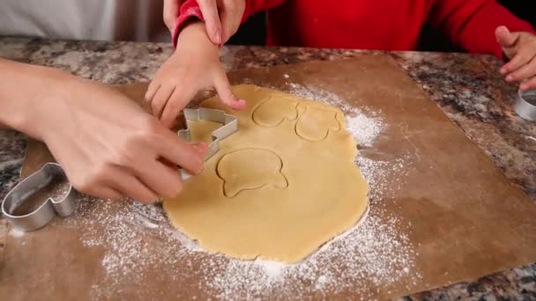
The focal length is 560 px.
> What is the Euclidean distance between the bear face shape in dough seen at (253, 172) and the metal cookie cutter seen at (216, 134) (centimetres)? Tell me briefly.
5.7 cm or so.
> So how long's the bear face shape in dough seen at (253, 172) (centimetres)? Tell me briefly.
Best guess, 6.1 cm.
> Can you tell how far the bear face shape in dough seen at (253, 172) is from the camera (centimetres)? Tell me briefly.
Close to 52.6 cm.
